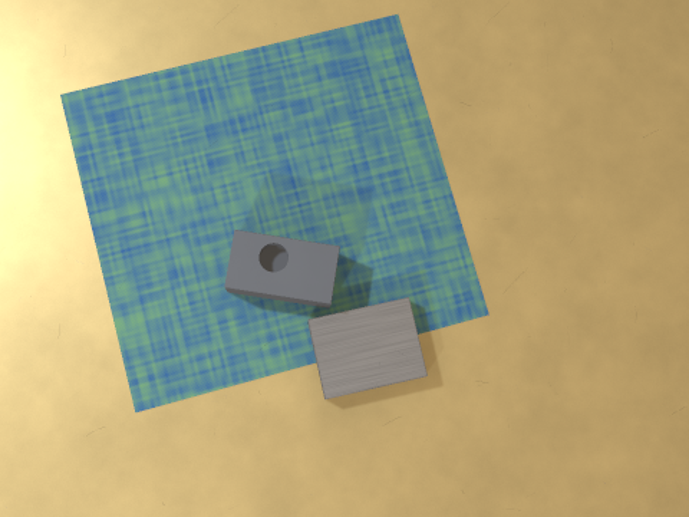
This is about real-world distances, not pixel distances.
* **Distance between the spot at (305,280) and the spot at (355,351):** 6.7 cm
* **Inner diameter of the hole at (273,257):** 2.2 cm
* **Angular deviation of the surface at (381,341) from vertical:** 90°
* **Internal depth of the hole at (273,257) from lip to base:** 1.2 cm
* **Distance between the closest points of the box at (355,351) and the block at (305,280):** 0.6 cm
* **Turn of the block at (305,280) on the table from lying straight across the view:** 9°
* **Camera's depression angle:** 80°
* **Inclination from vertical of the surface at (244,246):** 90°
